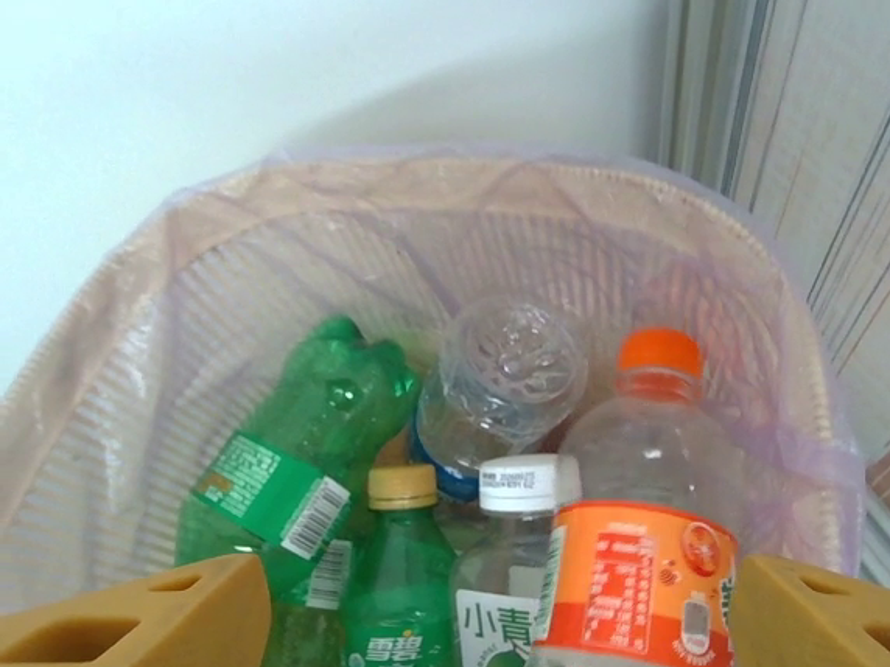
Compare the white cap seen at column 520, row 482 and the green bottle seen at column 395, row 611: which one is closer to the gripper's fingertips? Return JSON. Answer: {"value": "white cap"}
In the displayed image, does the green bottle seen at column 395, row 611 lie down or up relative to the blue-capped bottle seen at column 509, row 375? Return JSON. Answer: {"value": "down"}
